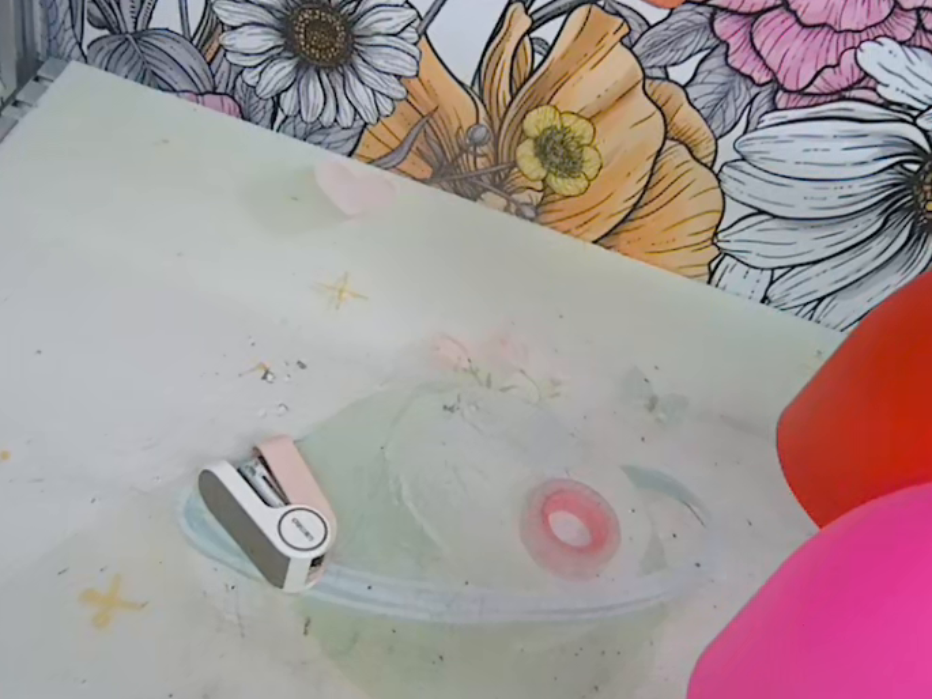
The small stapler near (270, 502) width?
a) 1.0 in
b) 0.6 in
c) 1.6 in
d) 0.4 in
c
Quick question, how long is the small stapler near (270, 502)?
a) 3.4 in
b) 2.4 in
b
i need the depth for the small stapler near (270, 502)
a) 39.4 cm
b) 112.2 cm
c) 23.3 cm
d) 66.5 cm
a
